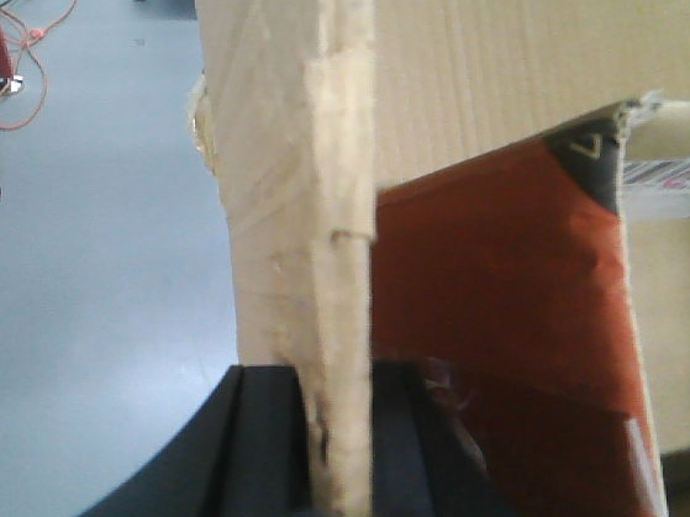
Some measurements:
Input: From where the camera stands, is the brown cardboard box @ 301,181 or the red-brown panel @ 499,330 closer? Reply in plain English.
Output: The brown cardboard box is closer to the camera.
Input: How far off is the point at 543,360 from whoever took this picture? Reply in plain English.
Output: Looks like 14.6 centimeters.
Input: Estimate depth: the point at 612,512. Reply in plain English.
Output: Looks like 13.8 centimeters.
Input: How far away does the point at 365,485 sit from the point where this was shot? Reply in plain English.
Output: Roughly 8.1 centimeters.
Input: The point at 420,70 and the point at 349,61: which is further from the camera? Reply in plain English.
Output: The point at 420,70 is the farther one.
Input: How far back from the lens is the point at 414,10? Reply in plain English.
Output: It's 28.8 centimeters away.
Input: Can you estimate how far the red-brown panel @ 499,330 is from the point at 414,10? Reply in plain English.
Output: I get 18.6 centimeters.
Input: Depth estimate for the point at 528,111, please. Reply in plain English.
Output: 30.0 centimeters or so.
